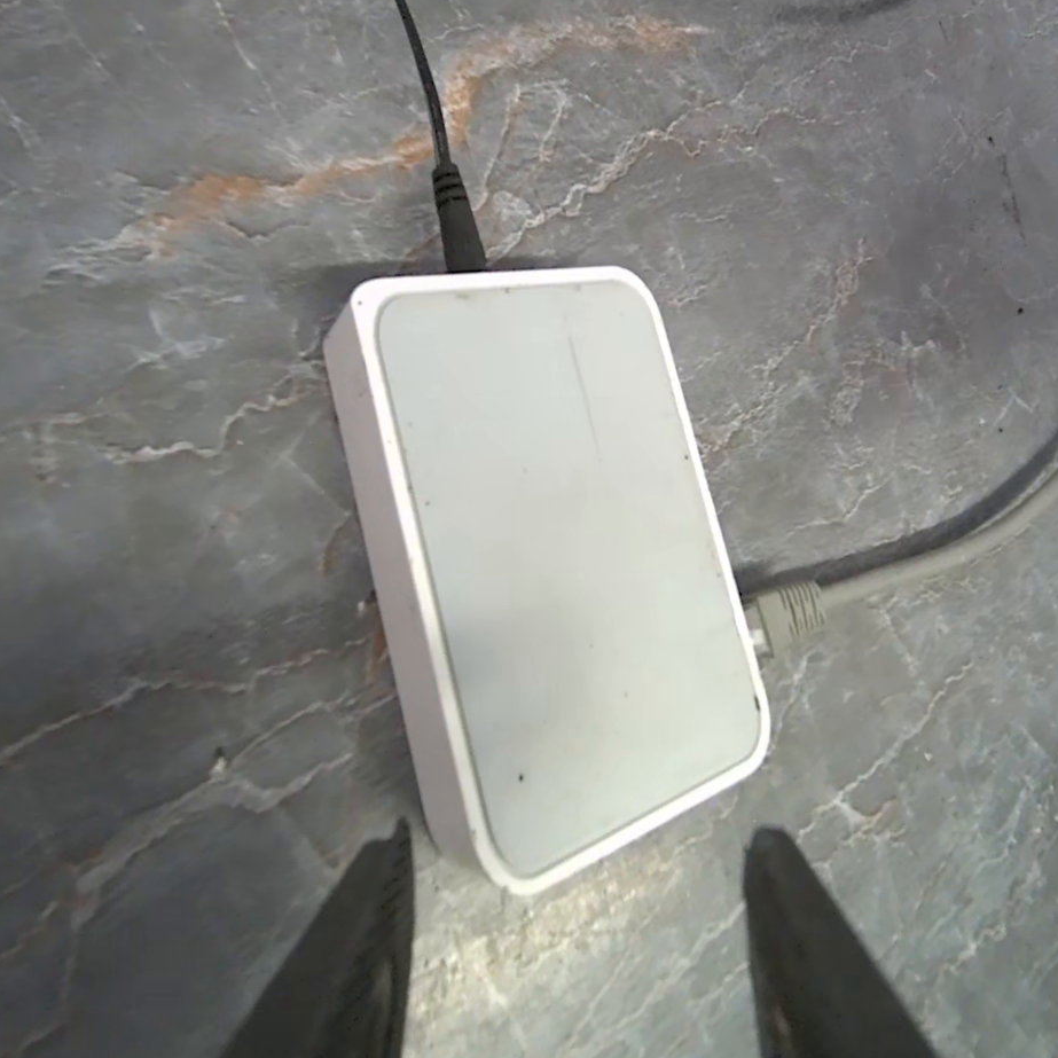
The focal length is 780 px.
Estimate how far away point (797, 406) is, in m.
0.222
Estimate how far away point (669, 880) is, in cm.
16.8
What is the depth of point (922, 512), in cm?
24.0
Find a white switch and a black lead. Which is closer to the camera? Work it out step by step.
White switch: pixel (555, 553), depth ≈ 14.6 cm
Black lead: pixel (444, 134), depth ≈ 18.1 cm
Comparison: 14.6 < 18.1
Closer to the camera: white switch
